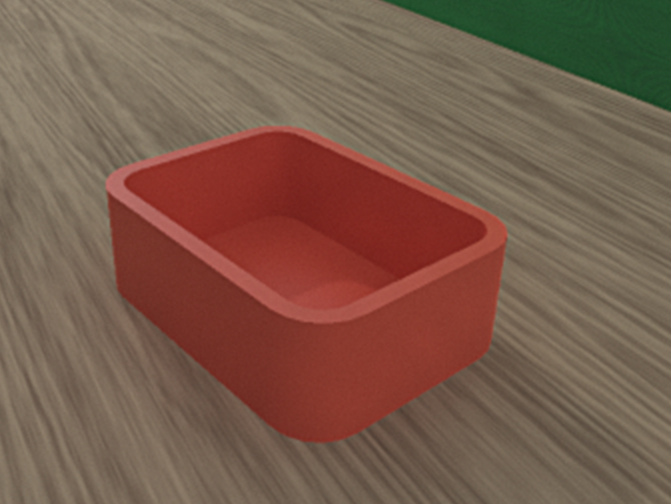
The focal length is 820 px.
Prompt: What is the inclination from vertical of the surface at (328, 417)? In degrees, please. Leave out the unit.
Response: 0

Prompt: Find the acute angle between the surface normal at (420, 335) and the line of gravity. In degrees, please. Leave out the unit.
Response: 90

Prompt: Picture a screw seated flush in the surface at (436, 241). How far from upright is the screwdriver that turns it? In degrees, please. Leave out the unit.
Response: 90

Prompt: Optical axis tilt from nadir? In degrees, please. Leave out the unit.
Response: 59

